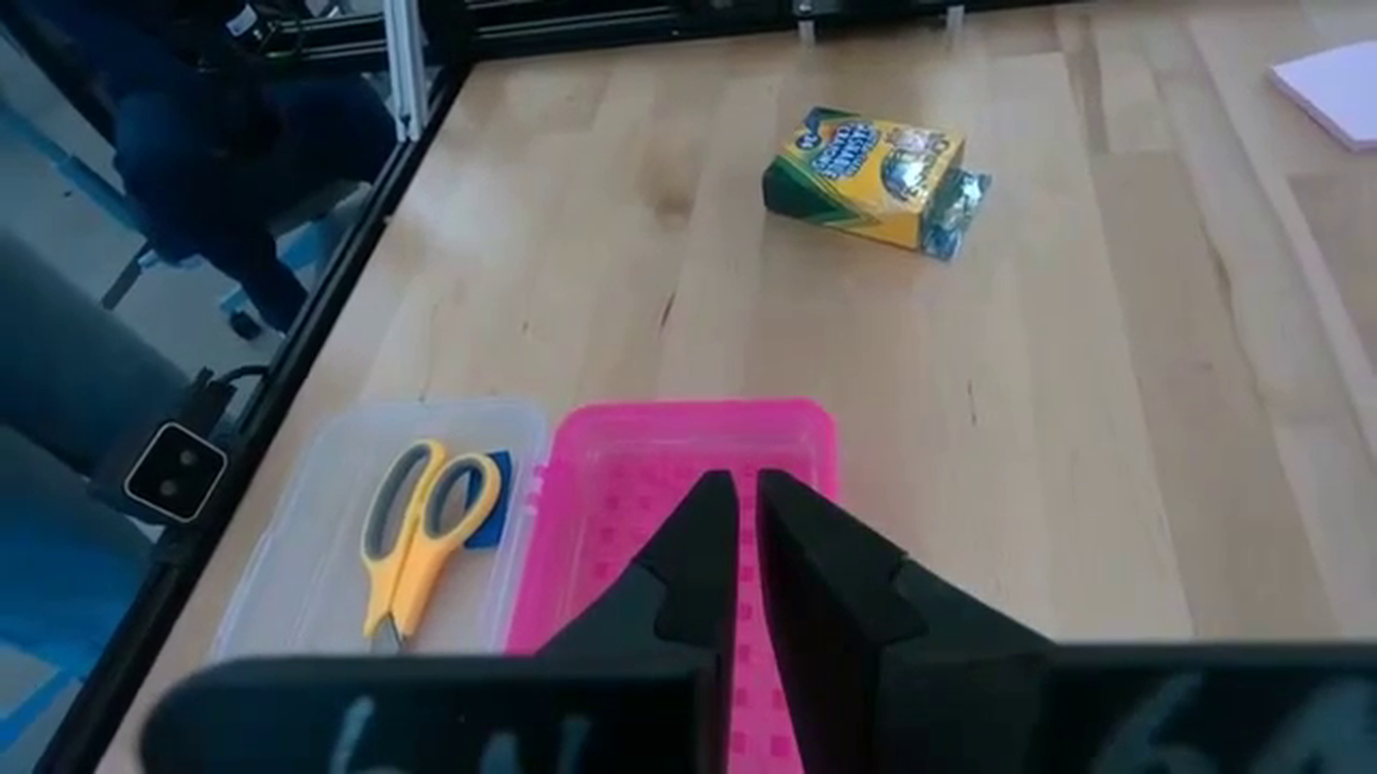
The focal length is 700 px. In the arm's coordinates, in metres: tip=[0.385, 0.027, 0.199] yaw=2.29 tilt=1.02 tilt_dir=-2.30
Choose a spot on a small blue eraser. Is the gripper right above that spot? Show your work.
Small blue eraser: at (489, 532)
Going straight down, the gripper lands at: (817, 745)
Gap right in the image ≈ -0.151 m
Gap up in the image ≈ 0.101 m
Image right, in the arm's axes = (cos(yaw), sin(yaw)) = (cos(2.29), sin(2.29)) = (-0.659, 0.752)
Image up, in the arm's axes = (-sin(yaw), cos(yaw)) = (-0.752, -0.659)
Move = gap right * image right + gap up * image up = -0.151 * (-0.659, 0.752) + 0.101 * (-0.752, -0.659) = (0.024, -0.180) m
Target = tip + move = (0.385, 0.027) + (0.024, -0.180) = (0.409, -0.153) m
Distance to move = sqrt(0.024^2 + (-0.180)^2) = 0.182 m
Lined up (within 0.02 m)? 0.182 >= 0.02, so no
